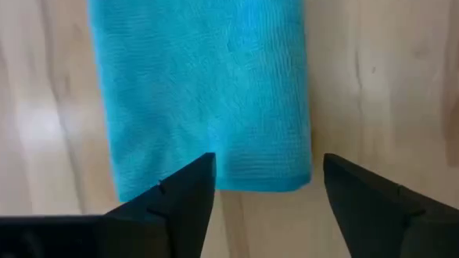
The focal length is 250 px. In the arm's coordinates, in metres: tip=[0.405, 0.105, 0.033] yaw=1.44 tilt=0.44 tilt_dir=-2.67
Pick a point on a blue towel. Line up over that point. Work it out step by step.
Blue towel: pixel (199, 35)
Going straight down, the gripper lands at: (273, 160)
Error right in the image ~ -0.036 m
Error up in the image ~ 0.062 m
Image right, in the arm's axes = (cos(yaw), sin(yaw)) = (cos(1.44), sin(1.44)) = (0.130, 0.991)
Image up, in the arm's axes = (-sin(yaw), cos(yaw)) = (-0.991, 0.130)
Move = error right * image right + error up * image up = -0.036 * (0.130, 0.991) + 0.062 * (-0.991, 0.130) = (-0.066, -0.028) m
Goal = tip + move = (0.405, 0.105) + (-0.066, -0.028) = (0.339, 0.077) m
Distance to move = sqrt((-0.066)**2 + (-0.028)**2) = 0.072 m
Lined up before moving (within 0.02 m)? 0.072 >= 0.02, so no
